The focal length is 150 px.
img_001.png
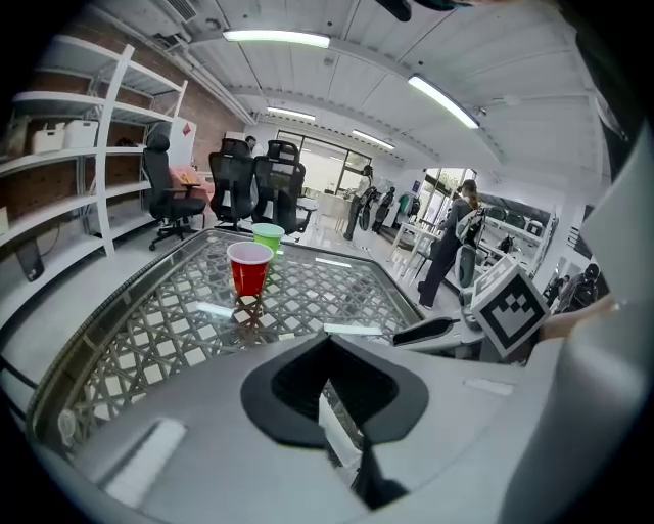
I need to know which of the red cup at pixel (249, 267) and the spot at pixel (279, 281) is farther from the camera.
the spot at pixel (279, 281)
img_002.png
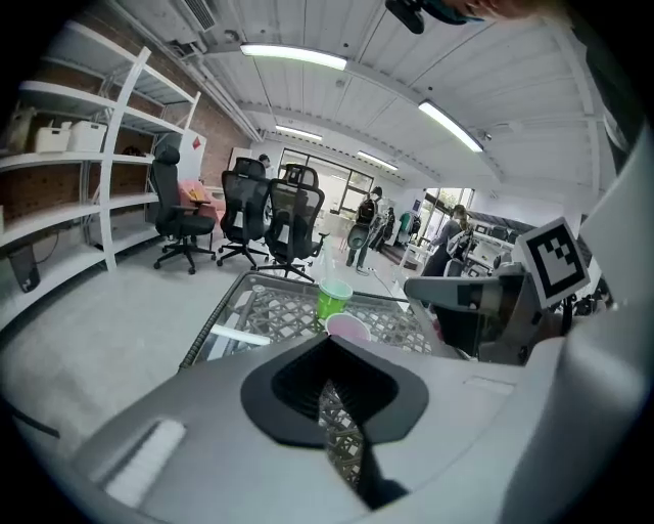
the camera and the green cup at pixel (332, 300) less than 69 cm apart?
yes
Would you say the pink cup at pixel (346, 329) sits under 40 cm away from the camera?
yes
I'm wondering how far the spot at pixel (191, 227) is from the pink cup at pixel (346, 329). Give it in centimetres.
161.0 cm
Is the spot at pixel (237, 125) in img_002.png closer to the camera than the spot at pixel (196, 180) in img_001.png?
no
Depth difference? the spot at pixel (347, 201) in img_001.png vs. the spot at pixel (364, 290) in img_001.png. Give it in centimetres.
276.1 cm
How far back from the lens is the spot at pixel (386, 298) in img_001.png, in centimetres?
38.9 cm
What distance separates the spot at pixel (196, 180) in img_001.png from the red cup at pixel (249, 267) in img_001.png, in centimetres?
258.3 cm
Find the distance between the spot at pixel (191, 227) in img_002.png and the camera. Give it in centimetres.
114.7 cm
